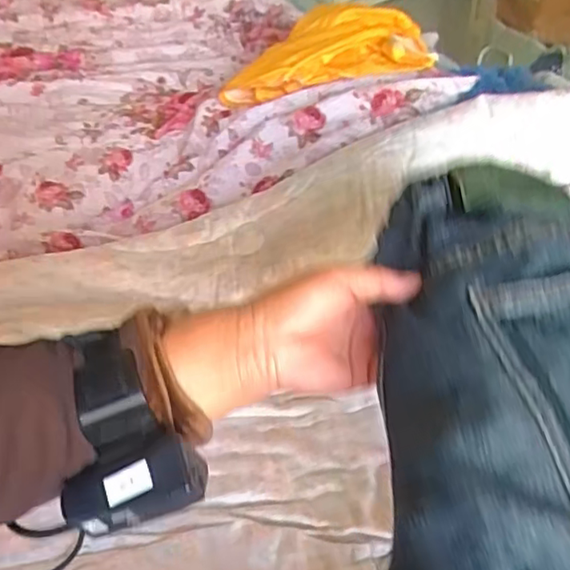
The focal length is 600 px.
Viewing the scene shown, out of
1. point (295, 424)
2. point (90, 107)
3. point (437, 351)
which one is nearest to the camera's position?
point (437, 351)

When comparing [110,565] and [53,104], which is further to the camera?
[53,104]

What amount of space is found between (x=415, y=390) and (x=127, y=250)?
54.5 cm

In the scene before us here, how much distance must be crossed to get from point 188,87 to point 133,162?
0.249m

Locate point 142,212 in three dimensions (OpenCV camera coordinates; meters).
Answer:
(-0.200, -0.102, 0.853)

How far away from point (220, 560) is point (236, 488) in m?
0.072

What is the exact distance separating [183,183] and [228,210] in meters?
0.147

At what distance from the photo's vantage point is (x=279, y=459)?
24.21 inches

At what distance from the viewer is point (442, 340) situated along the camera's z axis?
312 millimetres

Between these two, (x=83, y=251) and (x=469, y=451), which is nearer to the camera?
(x=469, y=451)

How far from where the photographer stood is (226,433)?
634 millimetres

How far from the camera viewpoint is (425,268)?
0.372 metres

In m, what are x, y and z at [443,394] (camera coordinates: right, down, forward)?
(0.076, 0.052, 0.288)

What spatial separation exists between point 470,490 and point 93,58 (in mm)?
1233

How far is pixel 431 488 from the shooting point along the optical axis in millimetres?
258

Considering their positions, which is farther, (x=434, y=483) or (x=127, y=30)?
(x=127, y=30)

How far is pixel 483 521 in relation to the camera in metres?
0.244

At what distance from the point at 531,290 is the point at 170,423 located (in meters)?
0.208

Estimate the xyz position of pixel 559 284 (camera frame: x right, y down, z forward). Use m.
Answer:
(0.150, 0.000, 0.328)

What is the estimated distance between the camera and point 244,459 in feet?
2.006

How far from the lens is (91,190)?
2.899ft

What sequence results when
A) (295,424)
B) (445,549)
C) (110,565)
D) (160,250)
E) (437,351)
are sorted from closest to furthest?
(445,549), (437,351), (110,565), (295,424), (160,250)

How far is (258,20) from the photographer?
4.781ft
